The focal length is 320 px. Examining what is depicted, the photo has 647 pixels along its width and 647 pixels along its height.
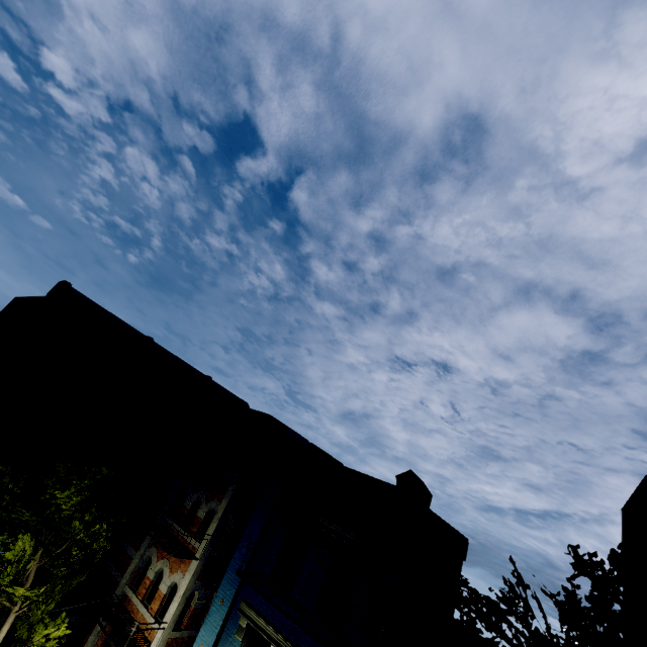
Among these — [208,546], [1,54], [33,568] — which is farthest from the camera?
[1,54]

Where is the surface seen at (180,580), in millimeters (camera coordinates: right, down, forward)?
(-5127, 9221, 11594)

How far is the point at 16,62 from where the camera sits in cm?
7381

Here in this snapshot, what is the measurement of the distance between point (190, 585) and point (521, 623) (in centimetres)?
1065

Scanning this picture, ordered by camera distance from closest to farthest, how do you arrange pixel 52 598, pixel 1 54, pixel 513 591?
pixel 513 591, pixel 52 598, pixel 1 54

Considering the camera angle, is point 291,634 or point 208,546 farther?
point 208,546

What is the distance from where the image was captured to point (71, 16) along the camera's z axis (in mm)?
74812

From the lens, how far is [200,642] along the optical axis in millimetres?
9727

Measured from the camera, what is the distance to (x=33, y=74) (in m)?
76.6

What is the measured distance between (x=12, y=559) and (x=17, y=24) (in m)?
112

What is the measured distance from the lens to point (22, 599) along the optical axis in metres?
8.91

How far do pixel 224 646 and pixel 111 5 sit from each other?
391 ft

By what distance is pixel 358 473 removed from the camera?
10.0 metres

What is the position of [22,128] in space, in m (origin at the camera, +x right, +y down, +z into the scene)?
(-74.14, -47.97, 79.75)

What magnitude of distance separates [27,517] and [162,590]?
5770mm

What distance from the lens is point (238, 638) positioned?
9477 millimetres

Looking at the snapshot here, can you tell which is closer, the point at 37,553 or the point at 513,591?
the point at 513,591

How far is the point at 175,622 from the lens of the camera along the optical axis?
35.9 ft

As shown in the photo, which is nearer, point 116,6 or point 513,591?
point 513,591

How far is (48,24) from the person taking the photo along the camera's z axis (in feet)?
241

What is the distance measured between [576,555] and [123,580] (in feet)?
50.3

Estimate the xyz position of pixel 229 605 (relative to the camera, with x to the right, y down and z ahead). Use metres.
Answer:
(-2.88, 8.68, 9.97)

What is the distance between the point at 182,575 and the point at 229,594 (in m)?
2.71
